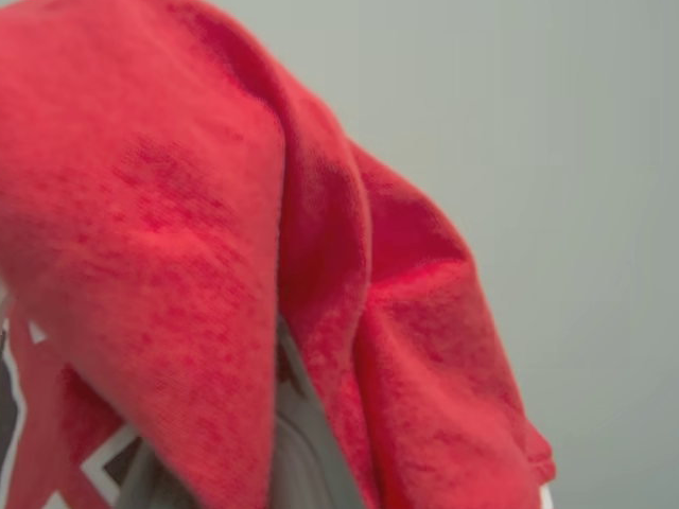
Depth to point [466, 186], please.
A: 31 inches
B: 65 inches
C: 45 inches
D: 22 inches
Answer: D: 22 inches
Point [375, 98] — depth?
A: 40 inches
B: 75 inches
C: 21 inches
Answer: C: 21 inches
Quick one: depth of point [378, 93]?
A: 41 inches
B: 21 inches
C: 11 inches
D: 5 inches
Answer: B: 21 inches
